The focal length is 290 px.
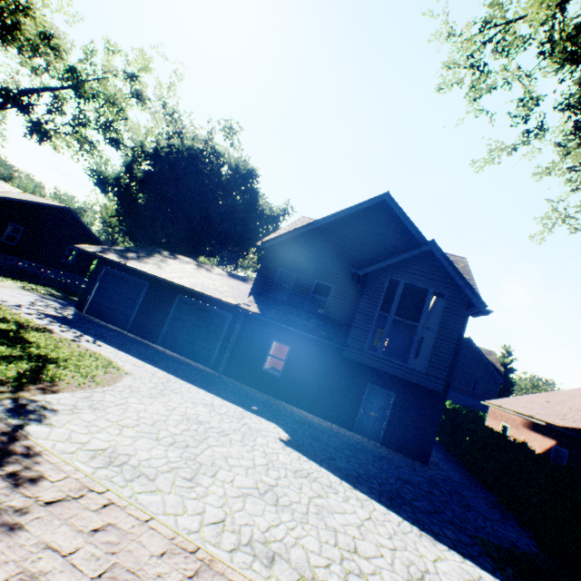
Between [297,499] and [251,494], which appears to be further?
[297,499]

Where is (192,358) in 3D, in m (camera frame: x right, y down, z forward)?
(-5.10, 3.53, 15.18)

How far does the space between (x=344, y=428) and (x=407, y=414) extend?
2788 mm

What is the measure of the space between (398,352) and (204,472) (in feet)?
64.3

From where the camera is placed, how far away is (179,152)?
4047cm

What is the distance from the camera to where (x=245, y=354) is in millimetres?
14602

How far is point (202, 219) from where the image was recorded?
146ft

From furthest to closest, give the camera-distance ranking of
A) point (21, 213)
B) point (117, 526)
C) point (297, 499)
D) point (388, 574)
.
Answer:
point (21, 213), point (297, 499), point (388, 574), point (117, 526)

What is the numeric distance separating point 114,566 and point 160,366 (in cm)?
933

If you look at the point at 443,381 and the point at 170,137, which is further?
the point at 170,137

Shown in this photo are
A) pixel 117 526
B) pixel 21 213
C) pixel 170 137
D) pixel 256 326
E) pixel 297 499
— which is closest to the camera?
pixel 117 526

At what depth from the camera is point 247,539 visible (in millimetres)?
4363

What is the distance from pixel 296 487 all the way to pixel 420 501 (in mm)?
4250

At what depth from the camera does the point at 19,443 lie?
4574mm

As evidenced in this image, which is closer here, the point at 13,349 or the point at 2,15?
the point at 13,349

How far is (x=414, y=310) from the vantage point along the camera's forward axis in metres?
22.0

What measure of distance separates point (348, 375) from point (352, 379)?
28 cm

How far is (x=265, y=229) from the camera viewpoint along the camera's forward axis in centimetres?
4928

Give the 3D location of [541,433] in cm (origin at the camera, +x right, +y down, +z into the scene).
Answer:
(1280, 729, 1481)

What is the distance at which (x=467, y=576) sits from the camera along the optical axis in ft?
18.0

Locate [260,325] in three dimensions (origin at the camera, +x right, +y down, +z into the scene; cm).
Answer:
(-155, 178, 1477)

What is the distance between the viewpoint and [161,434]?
650 cm

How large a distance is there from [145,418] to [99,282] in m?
13.6
